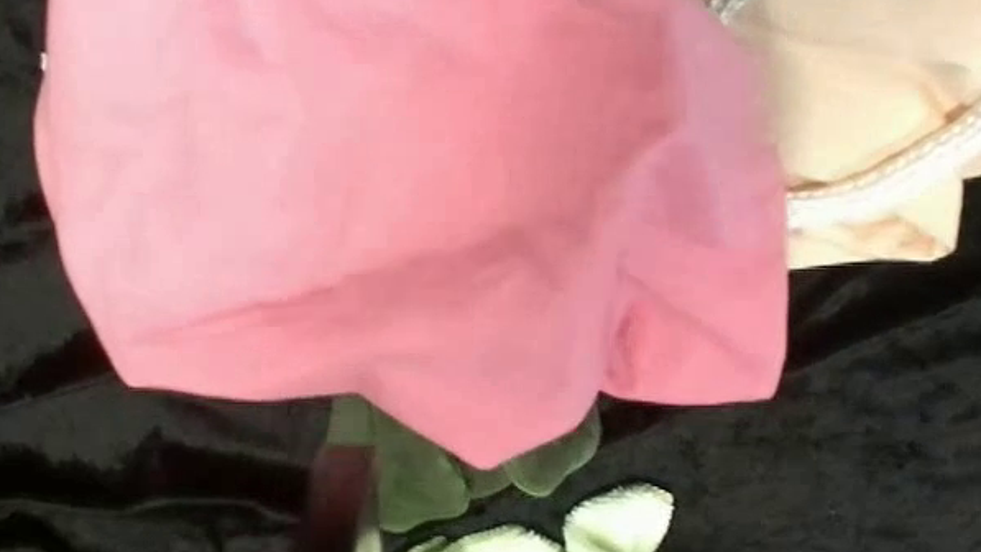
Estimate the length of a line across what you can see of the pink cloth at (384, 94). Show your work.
Real size ≈ 22.0 cm
Endpoints: (41, 94), (759, 94)
Apparent size = 759 − 41 = 718 px
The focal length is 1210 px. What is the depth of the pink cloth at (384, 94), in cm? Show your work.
Distance = focal length × real size / apparent size = 1210 × 22.0 / 718 = 37.1 cm
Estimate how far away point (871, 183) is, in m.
0.422
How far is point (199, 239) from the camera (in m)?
0.386
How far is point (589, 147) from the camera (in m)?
0.357
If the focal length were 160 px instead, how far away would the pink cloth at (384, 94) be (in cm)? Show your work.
Distance = focal length × real size / apparent size = 160 × 22.0 / 718 = 4.9 cm
